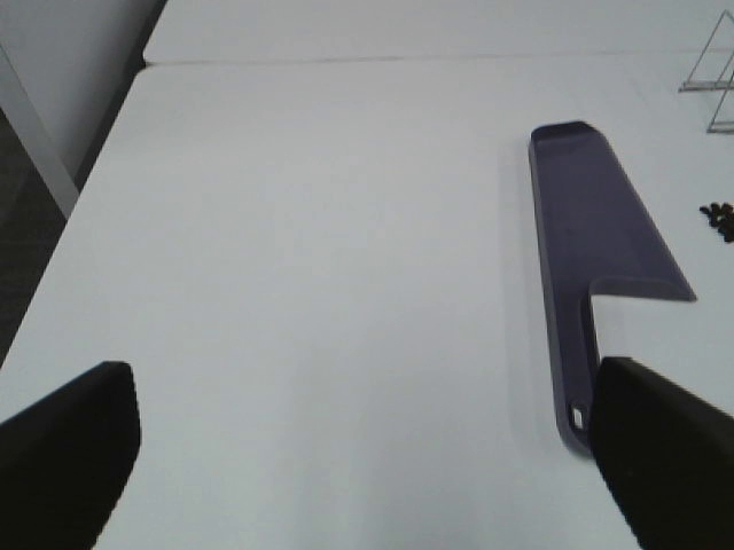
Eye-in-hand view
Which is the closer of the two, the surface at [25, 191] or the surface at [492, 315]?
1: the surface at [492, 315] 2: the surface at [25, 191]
1
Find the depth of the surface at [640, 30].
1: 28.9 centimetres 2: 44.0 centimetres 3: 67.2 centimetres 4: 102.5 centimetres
3
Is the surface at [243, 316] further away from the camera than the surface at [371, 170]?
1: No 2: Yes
1
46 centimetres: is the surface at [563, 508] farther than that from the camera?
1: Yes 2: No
2
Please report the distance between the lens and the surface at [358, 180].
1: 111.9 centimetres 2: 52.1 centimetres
2
